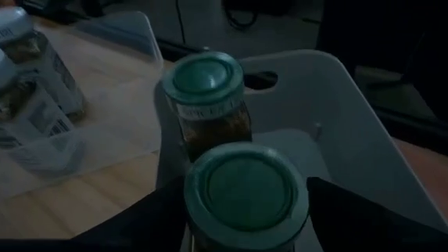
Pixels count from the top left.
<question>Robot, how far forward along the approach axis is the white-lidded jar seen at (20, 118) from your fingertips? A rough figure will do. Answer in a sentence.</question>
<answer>Measured along the approach axis, the fingertips are short of the white-lidded jar seen at (20, 118) by 84 mm.</answer>
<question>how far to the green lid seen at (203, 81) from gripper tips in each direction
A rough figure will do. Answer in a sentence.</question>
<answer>My fingers reach the green lid seen at (203, 81) once I move 23 mm left, 39 mm up and 43 mm forward.</answer>
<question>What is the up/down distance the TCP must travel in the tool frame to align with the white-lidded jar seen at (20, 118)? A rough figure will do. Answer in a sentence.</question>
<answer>In the wrist camera image, the vertical offset of the white-lidded jar seen at (20, 118) from the gripper's pointing line is 7 mm up.</answer>
